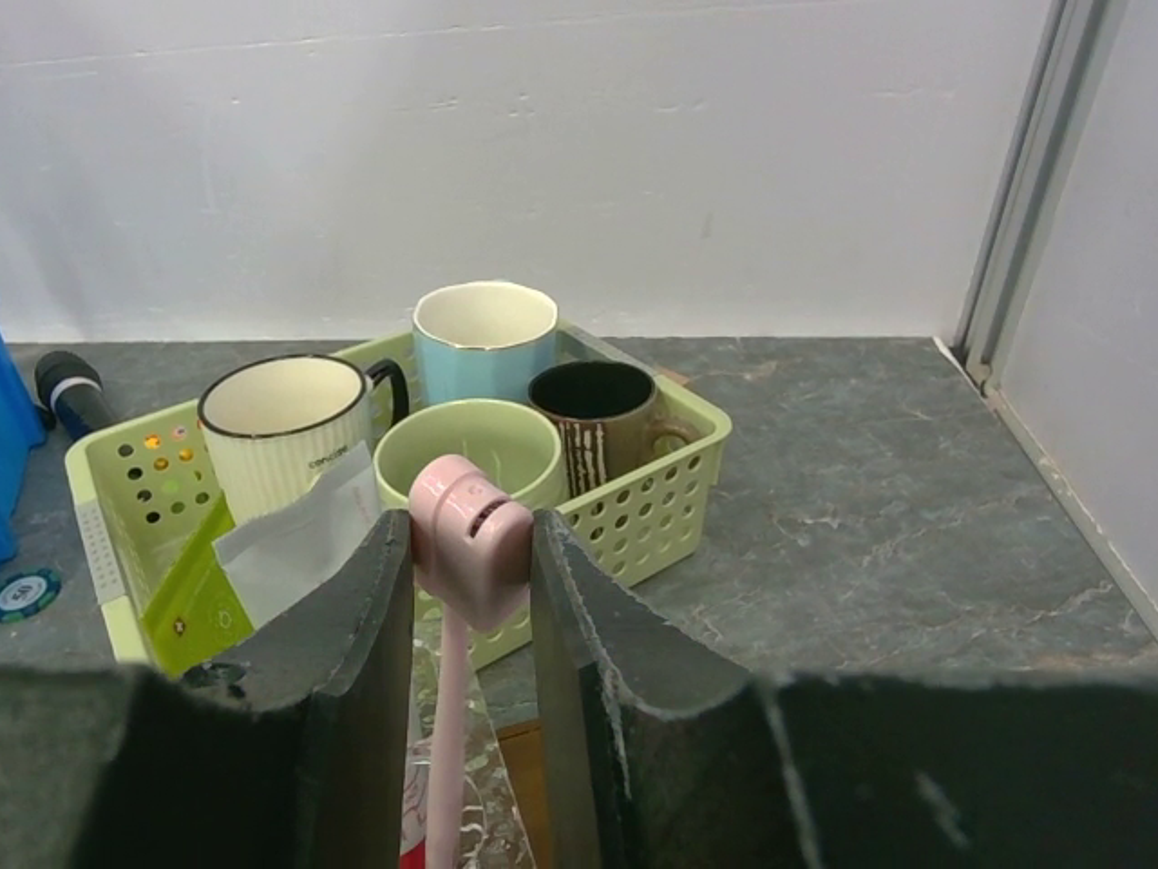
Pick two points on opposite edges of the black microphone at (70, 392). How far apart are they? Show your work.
Actual size ≈ 4.5 cm
Opposite edges: (43, 405), (99, 380)
Apparent size = √((99 - 43)² + (405 - 380)²) = 61 px
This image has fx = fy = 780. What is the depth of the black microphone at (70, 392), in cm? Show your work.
Distance from the camera = focal length × actual size / apparent size = 780 × 4.5 / 61 = 57.5 cm
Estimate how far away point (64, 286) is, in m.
0.743
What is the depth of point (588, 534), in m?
0.364
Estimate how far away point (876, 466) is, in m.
0.480
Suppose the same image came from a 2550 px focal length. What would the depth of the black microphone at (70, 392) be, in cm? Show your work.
Distance from the camera = focal length × actual size / apparent size = 2550 × 4.5 / 61 = 188.1 cm
